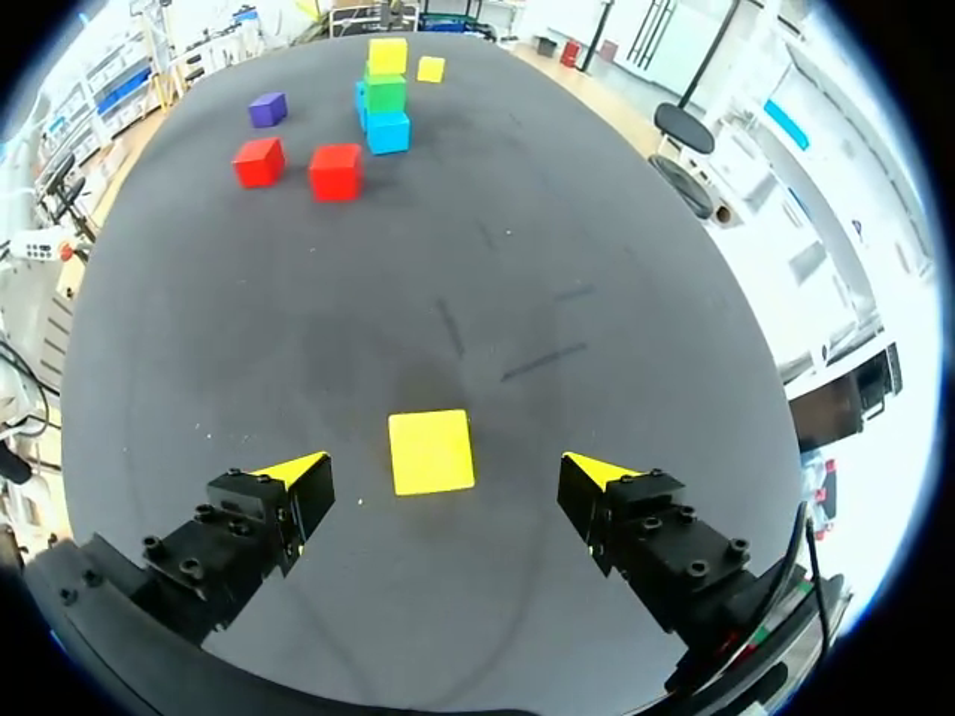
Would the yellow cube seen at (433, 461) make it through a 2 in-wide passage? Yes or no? yes
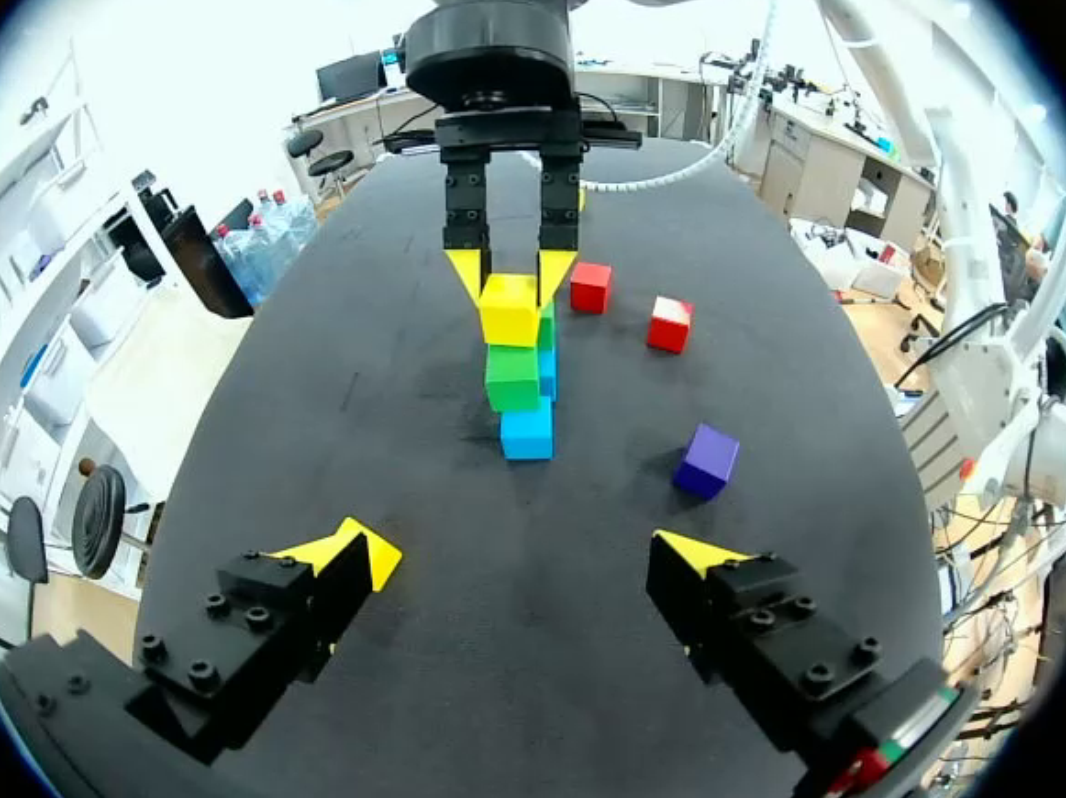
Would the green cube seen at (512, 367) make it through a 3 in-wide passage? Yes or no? yes
